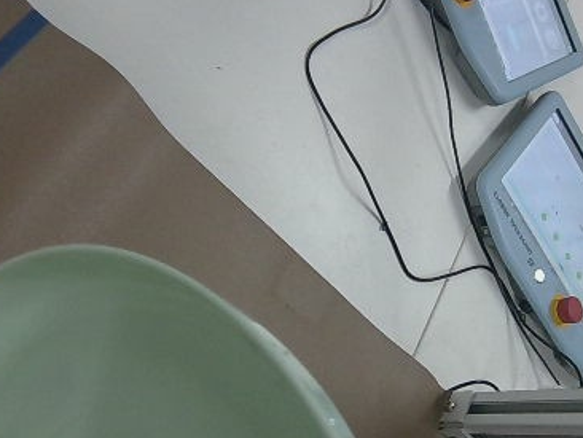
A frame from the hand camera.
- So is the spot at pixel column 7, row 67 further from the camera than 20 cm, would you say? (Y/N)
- Y.
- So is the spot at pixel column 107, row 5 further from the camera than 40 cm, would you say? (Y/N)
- Y.
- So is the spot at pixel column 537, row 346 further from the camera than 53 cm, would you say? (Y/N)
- Y.
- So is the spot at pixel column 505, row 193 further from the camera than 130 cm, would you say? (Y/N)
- N.
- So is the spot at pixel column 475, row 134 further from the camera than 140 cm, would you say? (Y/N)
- N.
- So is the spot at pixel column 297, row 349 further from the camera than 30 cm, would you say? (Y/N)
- Y.
